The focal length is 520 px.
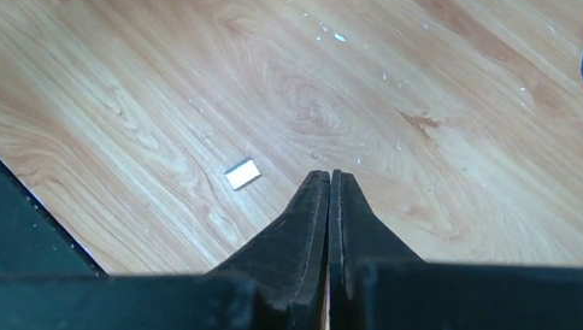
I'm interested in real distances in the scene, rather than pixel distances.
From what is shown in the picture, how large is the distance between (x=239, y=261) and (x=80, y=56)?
318mm

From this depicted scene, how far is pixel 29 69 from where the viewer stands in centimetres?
36.6

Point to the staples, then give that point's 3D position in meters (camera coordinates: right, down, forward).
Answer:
(242, 175), at (-0.030, 0.006, 0.330)

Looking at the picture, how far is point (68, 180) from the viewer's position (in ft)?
1.166

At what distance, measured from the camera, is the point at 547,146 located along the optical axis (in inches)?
11.49

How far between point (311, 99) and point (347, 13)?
0.059 meters

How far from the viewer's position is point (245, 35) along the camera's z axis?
1.097ft

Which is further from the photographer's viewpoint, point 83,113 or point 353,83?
point 83,113

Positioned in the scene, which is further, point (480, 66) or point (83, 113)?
point (83, 113)

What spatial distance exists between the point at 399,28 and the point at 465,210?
11.8 cm

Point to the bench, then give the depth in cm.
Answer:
[124, 18], 35.3 cm

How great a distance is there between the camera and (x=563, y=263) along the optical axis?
288 millimetres

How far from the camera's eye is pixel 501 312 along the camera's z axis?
0.032 m

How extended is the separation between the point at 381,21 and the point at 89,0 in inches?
7.96

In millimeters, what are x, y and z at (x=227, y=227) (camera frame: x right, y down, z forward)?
(-39, 38, 331)

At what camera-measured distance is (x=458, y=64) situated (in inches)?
12.00

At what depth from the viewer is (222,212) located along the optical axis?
332mm

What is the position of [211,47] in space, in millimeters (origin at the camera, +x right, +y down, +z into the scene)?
(-52, -77, 339)

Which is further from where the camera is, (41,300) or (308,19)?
(308,19)
